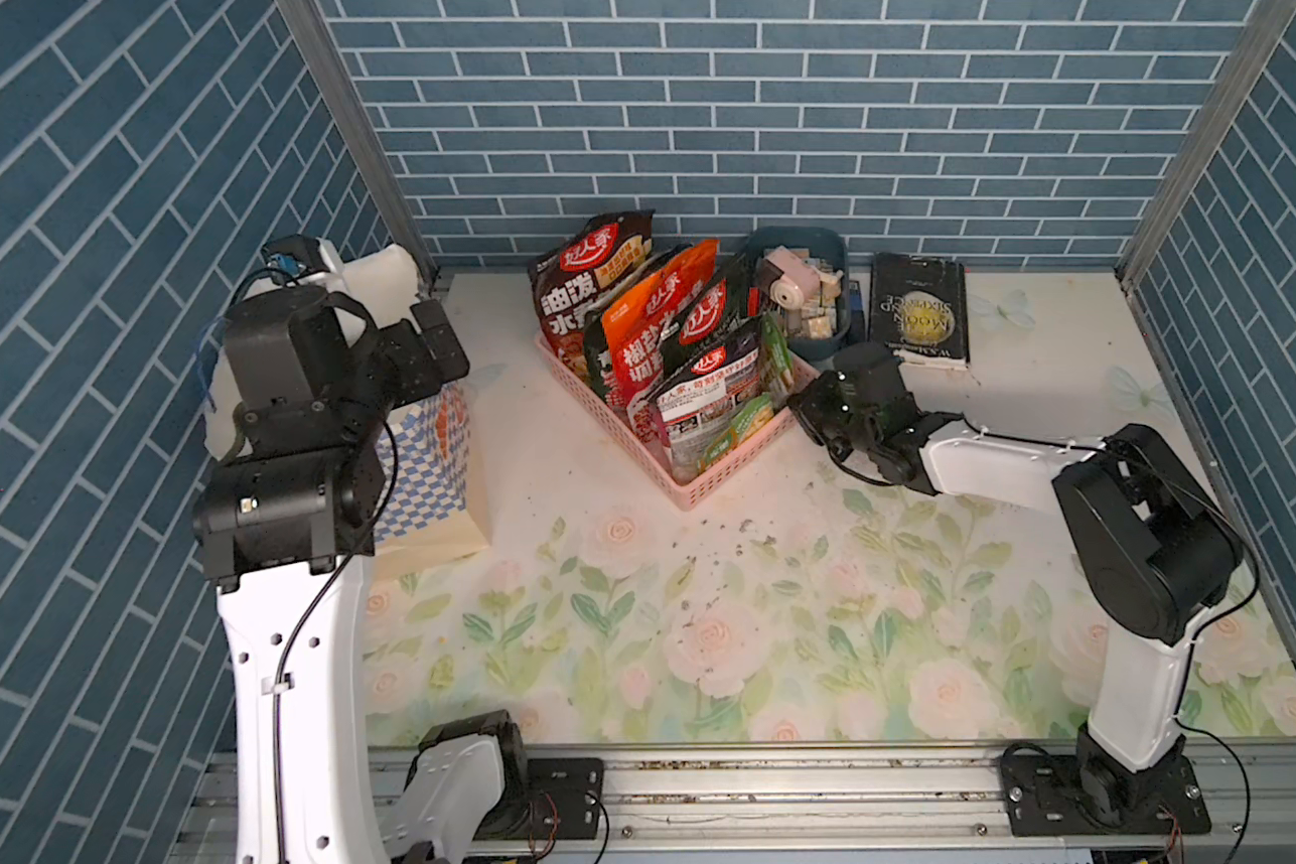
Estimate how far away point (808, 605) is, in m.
0.883
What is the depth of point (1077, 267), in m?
1.276
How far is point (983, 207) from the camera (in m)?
1.185
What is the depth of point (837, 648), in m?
0.856
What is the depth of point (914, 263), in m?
1.231
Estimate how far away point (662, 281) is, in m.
0.882
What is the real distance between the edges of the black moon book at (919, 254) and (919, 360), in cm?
21.0
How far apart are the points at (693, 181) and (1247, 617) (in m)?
0.926
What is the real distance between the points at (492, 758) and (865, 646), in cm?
41.7
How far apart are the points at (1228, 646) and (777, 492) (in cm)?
55.3
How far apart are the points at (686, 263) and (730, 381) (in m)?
0.155
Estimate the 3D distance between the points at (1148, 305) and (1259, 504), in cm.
39.0
